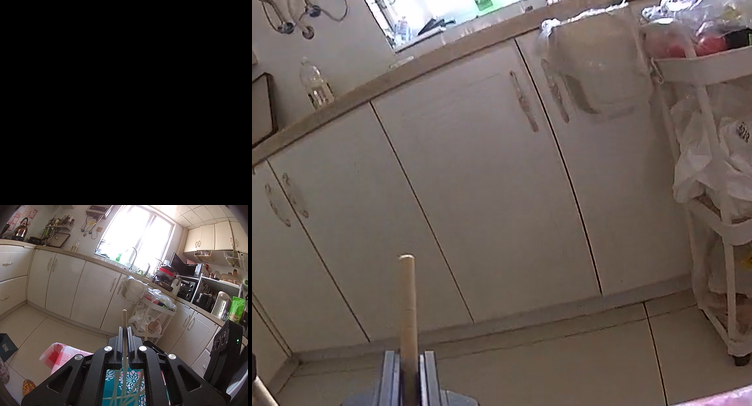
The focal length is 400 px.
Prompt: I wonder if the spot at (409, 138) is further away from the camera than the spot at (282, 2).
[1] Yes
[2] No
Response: [2] No

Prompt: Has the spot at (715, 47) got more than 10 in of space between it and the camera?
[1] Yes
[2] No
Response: [1] Yes

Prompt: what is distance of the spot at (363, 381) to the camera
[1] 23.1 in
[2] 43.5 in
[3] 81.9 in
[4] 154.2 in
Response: [2] 43.5 in

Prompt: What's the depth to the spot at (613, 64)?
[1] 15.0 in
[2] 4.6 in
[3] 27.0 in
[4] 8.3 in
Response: [3] 27.0 in

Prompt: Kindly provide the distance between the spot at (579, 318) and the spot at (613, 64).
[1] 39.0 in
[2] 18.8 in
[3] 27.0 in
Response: [3] 27.0 in

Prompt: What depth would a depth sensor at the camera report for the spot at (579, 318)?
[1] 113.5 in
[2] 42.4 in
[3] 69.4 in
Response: [2] 42.4 in

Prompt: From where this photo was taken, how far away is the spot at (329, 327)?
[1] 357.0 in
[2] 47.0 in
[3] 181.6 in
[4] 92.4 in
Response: [2] 47.0 in

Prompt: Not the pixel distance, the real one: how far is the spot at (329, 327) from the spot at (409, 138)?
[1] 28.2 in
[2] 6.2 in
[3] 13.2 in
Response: [1] 28.2 in

